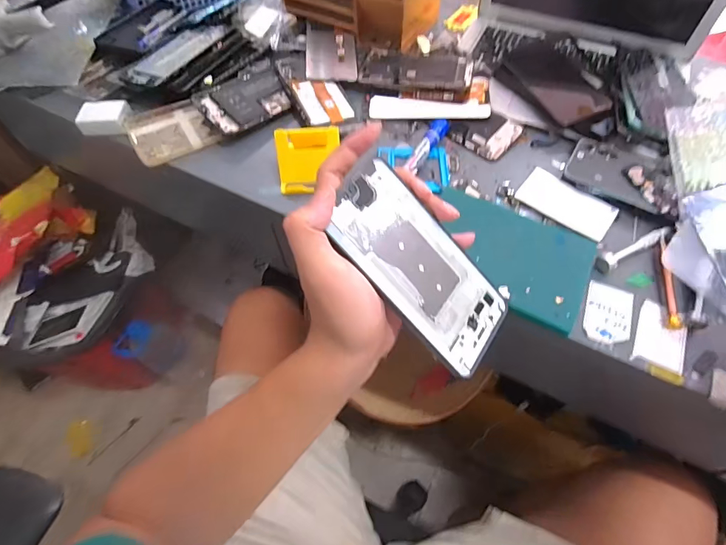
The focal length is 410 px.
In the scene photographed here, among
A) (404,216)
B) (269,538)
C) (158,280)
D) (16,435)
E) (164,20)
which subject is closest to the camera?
(404,216)

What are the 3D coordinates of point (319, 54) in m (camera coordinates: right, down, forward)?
(-0.076, -0.387, 0.696)

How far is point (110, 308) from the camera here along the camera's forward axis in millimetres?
813

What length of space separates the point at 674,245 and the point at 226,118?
0.51 metres

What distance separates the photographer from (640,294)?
385 mm

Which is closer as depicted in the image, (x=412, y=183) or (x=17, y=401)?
(x=412, y=183)

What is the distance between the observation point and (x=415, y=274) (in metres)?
0.29

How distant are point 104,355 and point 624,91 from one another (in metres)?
0.98

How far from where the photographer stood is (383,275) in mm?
282

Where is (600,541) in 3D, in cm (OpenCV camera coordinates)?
(29.1, 32.5, 51.6)

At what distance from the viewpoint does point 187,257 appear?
989 millimetres

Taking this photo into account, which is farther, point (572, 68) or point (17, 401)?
point (17, 401)

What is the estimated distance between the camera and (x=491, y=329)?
314 mm

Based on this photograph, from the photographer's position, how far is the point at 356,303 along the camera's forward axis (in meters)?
0.26

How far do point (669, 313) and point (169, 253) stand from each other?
0.93m

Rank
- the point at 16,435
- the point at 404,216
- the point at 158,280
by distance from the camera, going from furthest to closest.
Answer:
the point at 16,435 > the point at 158,280 > the point at 404,216

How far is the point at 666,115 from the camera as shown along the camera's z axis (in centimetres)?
46.5

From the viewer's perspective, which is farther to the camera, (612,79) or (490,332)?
(612,79)

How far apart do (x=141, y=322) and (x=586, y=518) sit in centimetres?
85.5

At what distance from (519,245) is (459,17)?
463 mm

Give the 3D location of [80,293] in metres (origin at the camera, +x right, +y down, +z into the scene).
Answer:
(-0.560, 0.038, 0.852)

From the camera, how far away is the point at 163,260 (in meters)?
0.94

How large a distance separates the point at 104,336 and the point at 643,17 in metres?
1.09
